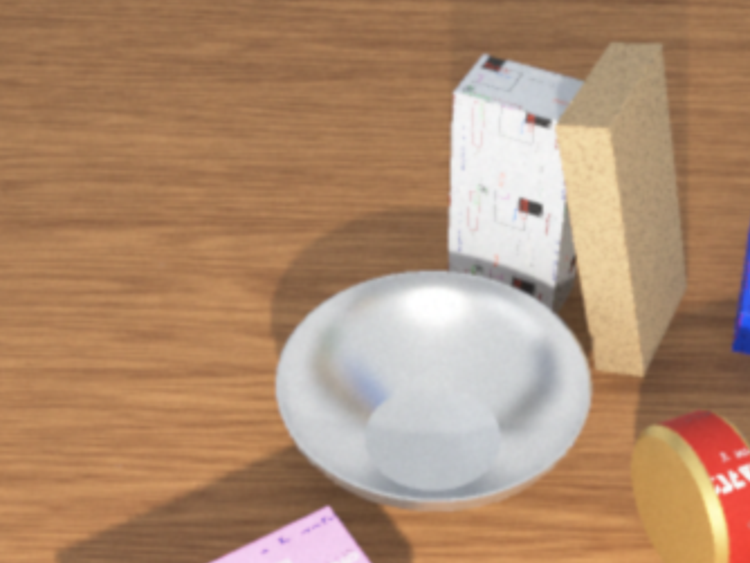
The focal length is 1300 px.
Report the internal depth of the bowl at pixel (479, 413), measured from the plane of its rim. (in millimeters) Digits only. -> 48
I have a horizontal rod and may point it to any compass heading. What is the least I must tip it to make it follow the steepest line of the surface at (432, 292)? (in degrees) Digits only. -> 63
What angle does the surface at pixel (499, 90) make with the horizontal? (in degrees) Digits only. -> 1
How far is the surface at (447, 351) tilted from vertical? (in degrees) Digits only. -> 52
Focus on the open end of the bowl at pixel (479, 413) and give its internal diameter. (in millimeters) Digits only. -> 162
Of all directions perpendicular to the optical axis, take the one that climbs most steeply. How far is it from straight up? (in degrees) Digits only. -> 42
